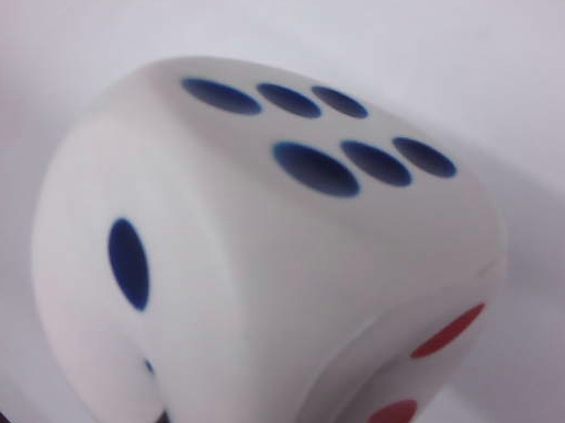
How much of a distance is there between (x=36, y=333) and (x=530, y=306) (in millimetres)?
272

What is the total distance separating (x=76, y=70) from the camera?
0.283 meters

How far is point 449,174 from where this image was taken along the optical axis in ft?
0.656

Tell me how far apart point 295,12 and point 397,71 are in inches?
2.25

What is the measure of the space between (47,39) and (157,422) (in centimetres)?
27.1

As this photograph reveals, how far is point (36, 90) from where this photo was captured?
295 millimetres

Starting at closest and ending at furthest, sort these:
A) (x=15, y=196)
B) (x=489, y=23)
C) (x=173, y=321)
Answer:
(x=173, y=321) → (x=489, y=23) → (x=15, y=196)

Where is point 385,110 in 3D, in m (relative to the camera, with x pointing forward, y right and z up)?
(0.218, 0.046, 0.045)

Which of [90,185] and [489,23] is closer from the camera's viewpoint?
[90,185]

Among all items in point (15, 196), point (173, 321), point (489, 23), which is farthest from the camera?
point (15, 196)

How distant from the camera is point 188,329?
7.5 centimetres

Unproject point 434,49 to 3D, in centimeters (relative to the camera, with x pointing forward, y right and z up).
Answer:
(20.9, 6.5, 6.9)

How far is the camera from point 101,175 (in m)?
0.085

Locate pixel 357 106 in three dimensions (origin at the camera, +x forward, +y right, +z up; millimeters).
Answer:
(213, 32, 45)

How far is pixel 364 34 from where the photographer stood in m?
0.220

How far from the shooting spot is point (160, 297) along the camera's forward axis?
0.257ft

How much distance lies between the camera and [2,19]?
0.989ft

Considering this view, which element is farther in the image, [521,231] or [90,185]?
[521,231]

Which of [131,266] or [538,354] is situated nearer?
[131,266]

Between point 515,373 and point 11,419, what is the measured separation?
0.296 m

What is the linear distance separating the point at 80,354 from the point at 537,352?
177 millimetres

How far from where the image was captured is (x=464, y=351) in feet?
0.691
